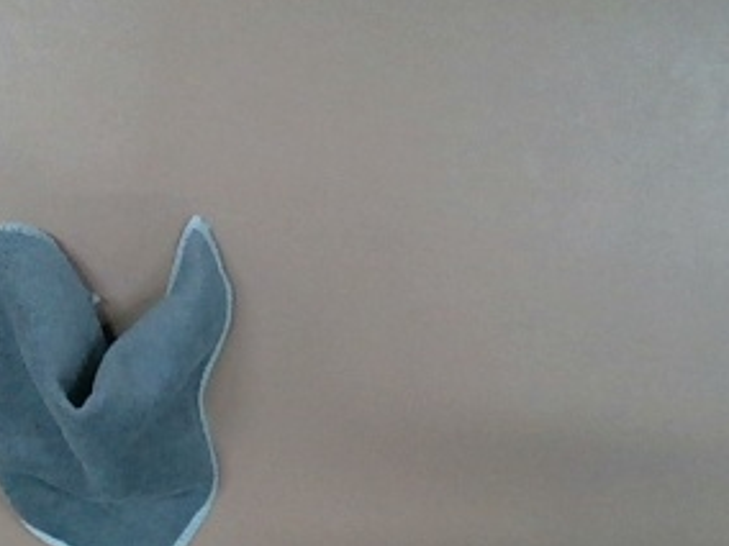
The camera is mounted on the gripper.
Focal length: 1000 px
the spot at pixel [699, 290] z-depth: 23.1in
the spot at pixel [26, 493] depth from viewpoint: 20.7in
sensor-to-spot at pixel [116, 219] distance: 21.0in
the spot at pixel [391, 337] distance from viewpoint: 22.1in
